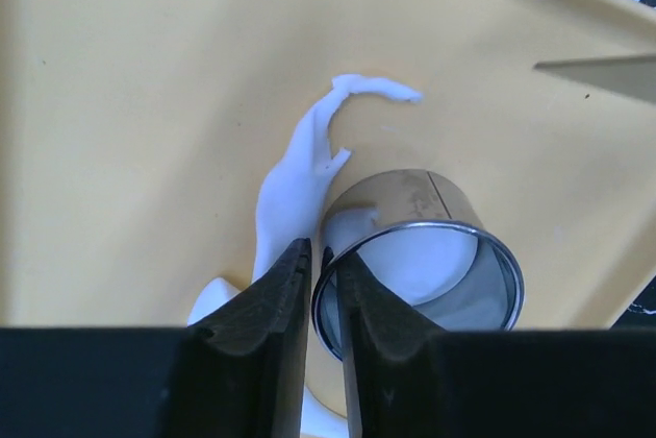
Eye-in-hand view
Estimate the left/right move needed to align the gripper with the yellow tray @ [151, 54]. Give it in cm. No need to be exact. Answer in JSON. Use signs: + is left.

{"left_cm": 5}

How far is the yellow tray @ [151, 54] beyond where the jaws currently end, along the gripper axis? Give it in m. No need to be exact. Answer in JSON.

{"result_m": 0.03}

